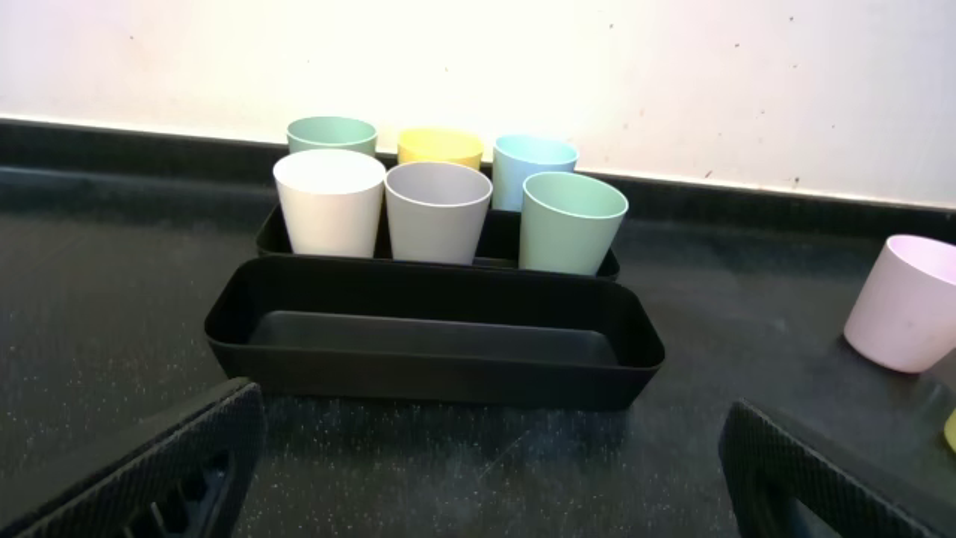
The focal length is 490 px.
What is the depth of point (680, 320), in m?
0.38
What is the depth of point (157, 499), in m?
0.07
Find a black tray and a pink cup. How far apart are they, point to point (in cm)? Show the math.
Black tray: at (433, 336), depth ≈ 33.5 cm
Pink cup: at (908, 304), depth ≈ 33.6 cm
Difference across the image ≈ 33.3 cm
Depth difference = 33.6 - 33.5 = 0.1 cm
Distance = √(difference across the image² + depth difference²) = √(33.3² + 0.1²) = 33.3 cm
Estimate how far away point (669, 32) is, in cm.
42.2
